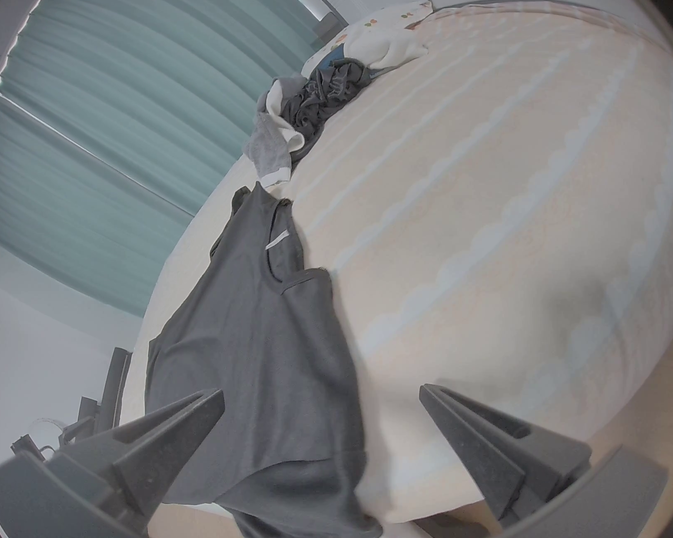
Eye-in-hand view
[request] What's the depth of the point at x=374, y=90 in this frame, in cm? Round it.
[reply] About 35 cm
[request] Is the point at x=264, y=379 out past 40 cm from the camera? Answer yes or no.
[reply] No
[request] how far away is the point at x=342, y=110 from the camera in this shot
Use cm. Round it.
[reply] About 39 cm
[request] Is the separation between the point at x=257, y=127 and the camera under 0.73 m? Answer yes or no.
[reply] Yes
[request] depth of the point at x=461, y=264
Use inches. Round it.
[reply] About 5 in
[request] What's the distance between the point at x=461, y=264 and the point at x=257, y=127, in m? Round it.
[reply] About 0.42 m
